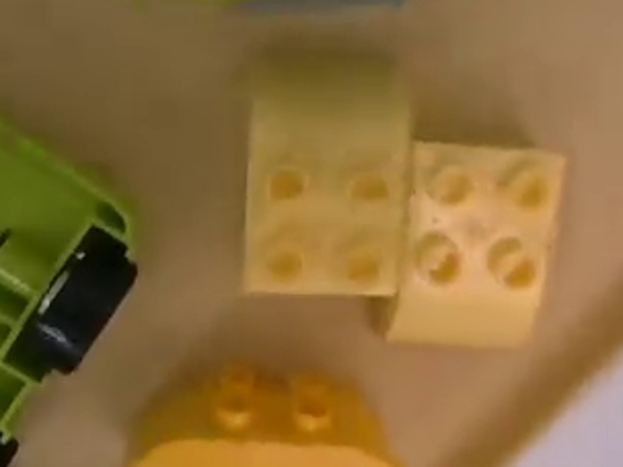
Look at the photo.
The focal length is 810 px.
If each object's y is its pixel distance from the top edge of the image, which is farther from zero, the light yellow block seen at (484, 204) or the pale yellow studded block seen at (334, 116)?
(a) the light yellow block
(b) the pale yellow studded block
a
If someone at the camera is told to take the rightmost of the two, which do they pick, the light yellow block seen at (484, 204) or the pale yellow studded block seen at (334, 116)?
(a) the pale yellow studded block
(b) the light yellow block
b
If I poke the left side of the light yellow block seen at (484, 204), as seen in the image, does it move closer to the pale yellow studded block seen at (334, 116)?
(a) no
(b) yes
a
